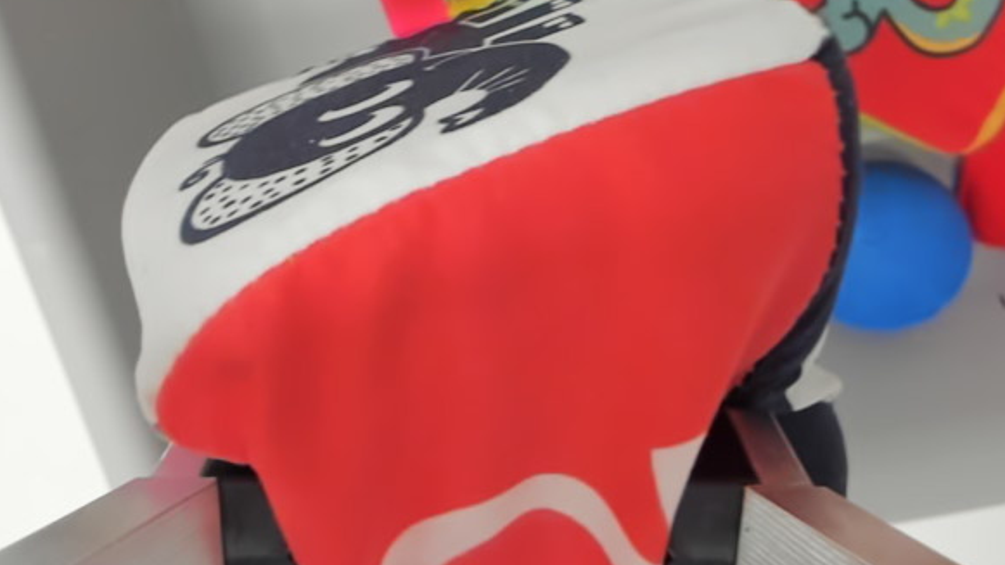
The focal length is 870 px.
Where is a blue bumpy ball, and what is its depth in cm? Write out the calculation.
Position in the image: (907, 272)
Opposite edges: (893, 331), (927, 174)
Size in the image = √((927 − 893)² + (331 − 174)²) = 161 px
Physical size ≈ 5.6 cm
Distance from the camera = focal length × physical size / size in the image = 870 × 5.6 / 161 = 30.3 cm
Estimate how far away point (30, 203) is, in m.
0.234
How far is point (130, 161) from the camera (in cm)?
26.9
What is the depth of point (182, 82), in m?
0.305
